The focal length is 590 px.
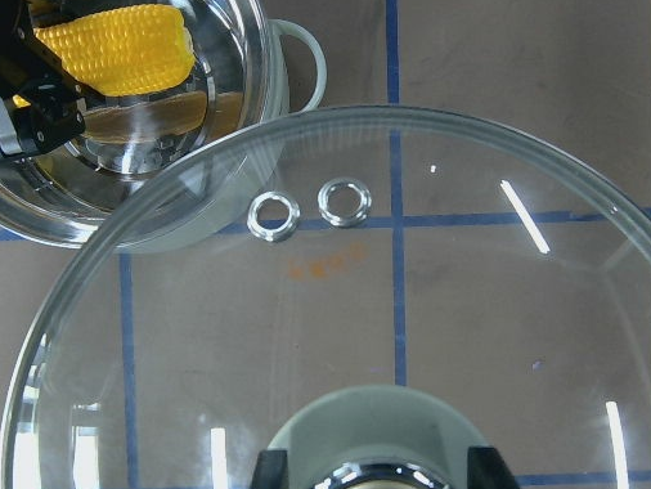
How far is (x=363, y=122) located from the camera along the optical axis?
206 millimetres

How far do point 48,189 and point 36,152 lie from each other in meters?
0.12

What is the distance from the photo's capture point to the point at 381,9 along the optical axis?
1.687ft

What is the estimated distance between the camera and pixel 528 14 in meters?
0.51

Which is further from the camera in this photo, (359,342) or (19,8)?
(359,342)

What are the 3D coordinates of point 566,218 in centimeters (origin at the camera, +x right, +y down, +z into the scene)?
(20.0, -2.2, 49.0)

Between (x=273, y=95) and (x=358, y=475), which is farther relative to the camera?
(x=273, y=95)

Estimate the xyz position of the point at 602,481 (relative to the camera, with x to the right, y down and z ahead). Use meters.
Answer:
(0.254, 0.217, 0.533)

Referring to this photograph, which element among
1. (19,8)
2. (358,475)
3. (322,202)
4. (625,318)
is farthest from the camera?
(625,318)

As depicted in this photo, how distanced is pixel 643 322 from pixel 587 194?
36.3 centimetres

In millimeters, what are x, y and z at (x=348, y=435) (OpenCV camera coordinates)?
(6, 48, 149)

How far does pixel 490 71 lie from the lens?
20.25 inches

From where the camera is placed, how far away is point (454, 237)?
1.645ft

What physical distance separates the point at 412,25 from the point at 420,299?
236 millimetres

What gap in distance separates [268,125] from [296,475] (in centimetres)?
11.4

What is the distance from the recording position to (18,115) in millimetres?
319

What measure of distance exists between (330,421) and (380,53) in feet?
1.39

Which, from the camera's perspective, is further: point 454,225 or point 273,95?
point 454,225

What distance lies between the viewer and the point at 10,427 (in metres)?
0.19

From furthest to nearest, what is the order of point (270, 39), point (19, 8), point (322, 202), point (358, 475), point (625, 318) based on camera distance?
point (625, 318)
point (270, 39)
point (19, 8)
point (322, 202)
point (358, 475)

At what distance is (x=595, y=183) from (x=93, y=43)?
302 millimetres

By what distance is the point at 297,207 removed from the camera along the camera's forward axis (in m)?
0.26

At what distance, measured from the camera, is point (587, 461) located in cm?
51.1
